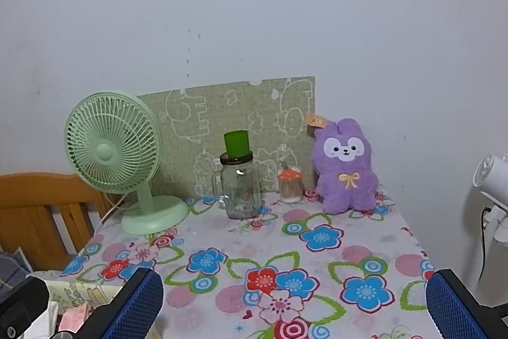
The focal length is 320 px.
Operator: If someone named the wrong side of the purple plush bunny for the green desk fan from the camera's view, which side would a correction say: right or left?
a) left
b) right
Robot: a
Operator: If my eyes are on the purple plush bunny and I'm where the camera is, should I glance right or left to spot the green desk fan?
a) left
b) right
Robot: a
